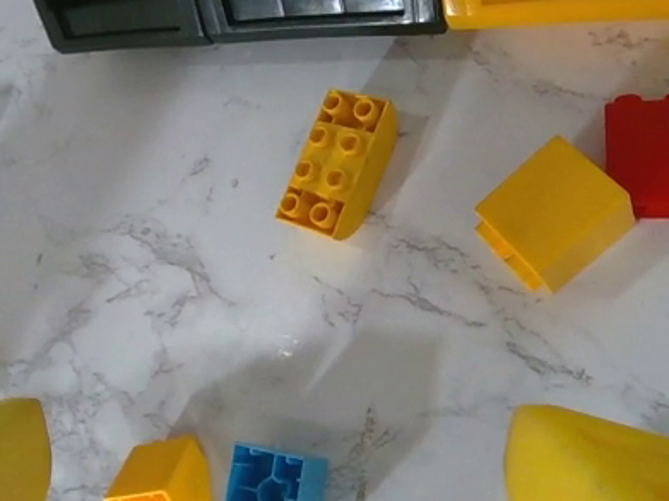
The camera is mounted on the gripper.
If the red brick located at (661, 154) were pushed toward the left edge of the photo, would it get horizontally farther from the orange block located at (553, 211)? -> no
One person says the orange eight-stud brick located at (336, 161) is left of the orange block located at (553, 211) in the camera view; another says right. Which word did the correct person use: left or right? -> left
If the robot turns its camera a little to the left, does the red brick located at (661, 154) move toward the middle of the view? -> no
